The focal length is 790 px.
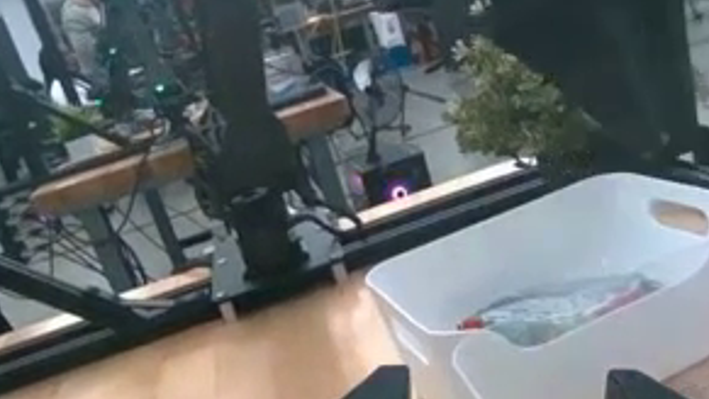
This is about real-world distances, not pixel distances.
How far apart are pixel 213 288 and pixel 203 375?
13.2cm

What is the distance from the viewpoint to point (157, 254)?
217.9 cm

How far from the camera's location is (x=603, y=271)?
0.510 m

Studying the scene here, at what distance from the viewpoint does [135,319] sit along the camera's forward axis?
2.423 feet

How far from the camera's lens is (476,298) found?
509 mm

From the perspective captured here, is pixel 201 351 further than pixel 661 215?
Yes

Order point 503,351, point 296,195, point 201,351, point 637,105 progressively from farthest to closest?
point 296,195, point 201,351, point 503,351, point 637,105

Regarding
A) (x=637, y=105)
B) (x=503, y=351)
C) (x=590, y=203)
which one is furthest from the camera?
(x=590, y=203)

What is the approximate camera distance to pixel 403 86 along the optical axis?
14.706 feet

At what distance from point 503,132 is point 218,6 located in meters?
0.229

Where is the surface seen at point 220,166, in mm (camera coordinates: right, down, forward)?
(-112, -27, 695)

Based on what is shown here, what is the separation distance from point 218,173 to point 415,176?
2168mm

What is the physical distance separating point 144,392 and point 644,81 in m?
0.484

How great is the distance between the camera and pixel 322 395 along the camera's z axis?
0.532 metres

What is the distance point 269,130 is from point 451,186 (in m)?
0.263

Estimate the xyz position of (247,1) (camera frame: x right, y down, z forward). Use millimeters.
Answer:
(-77, -145, 609)

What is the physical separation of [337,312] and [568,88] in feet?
1.337

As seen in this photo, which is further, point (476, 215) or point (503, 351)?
point (476, 215)

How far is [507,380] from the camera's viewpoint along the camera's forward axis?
379 millimetres

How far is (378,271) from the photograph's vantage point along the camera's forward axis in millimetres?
486

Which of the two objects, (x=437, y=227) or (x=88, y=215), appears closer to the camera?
(x=437, y=227)

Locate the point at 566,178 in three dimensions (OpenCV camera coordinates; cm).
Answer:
(16.2, -1.6, 59.0)

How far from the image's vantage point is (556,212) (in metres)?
0.519
